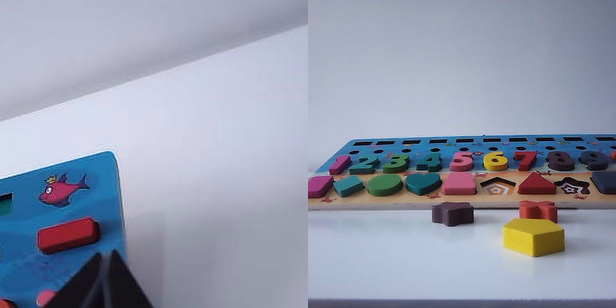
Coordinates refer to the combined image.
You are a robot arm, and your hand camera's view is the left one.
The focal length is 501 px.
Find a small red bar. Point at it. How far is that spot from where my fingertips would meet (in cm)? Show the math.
Where the fingertips would meet: at (105, 267), depth ≈ 13.7 cm
Small red bar: at (70, 235), depth ≈ 26.3 cm
Forward = object depth - fingertip depth = 26.3 - 13.7 = 12.6 cm
Right of the fingertips ≈ -2.6 cm
Down from the fingertips ≈ 0.5 cm
Straight-line distance = sqrt(forward^2 + right^2 + down^2) = sqrt(12.6^2 + (-2.6)^2 + 0.5^2) = 12.9 cm
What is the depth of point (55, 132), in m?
0.530
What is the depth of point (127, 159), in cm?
43.0
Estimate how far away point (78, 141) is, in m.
0.499
